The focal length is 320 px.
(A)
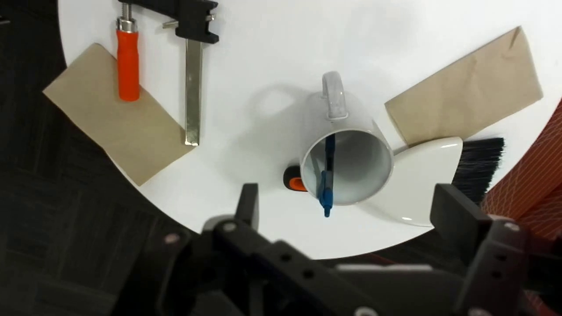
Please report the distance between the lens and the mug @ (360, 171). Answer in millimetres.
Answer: ~360 millimeters
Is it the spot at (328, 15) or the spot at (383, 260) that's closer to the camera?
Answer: the spot at (328, 15)
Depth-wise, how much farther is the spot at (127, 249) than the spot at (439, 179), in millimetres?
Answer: ~1109 millimeters
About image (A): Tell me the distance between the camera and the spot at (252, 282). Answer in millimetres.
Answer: ~96 millimeters
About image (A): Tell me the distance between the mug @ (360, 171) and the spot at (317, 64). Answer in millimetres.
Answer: ~135 millimeters
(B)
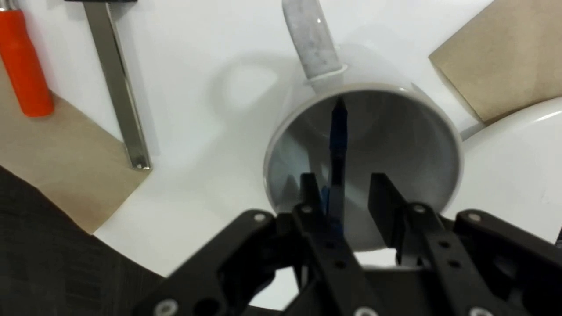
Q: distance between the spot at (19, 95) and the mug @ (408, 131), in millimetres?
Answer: ~289 millimeters
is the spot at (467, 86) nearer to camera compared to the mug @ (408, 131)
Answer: no
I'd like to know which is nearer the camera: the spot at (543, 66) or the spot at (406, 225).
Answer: the spot at (406, 225)
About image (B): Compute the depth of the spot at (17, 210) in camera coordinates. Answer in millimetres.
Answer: ~1317 millimeters
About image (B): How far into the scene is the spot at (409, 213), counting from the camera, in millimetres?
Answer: ~124 millimeters
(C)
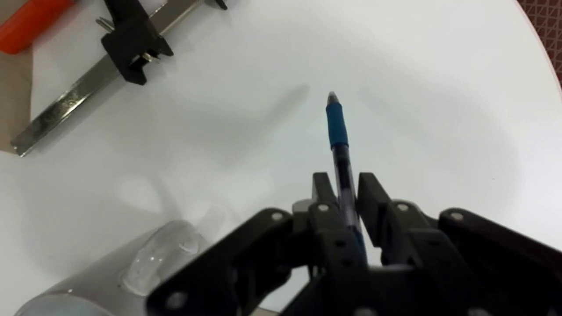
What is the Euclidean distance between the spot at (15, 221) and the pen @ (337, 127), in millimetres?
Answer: ~335 millimeters
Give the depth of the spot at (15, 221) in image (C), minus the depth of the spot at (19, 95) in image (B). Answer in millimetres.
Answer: 70 millimeters
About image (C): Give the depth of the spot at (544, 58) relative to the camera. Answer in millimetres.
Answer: ~229 millimeters
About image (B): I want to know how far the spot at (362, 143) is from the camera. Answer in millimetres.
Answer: ~255 millimeters
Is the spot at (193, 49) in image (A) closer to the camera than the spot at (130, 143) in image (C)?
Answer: no
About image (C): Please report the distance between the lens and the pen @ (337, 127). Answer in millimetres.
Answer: ~193 millimeters
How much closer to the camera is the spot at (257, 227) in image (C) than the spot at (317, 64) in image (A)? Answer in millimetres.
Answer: 266 millimeters
